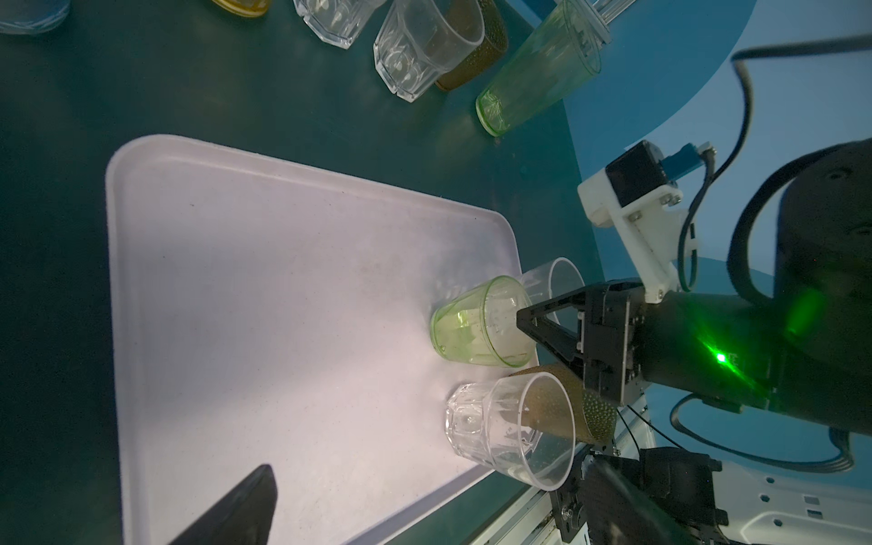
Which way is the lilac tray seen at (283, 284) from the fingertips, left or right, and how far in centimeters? 10.1 to the left
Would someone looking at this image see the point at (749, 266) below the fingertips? no
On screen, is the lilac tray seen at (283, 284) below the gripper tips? no
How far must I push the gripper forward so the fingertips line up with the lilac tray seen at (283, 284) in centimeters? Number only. 13.7
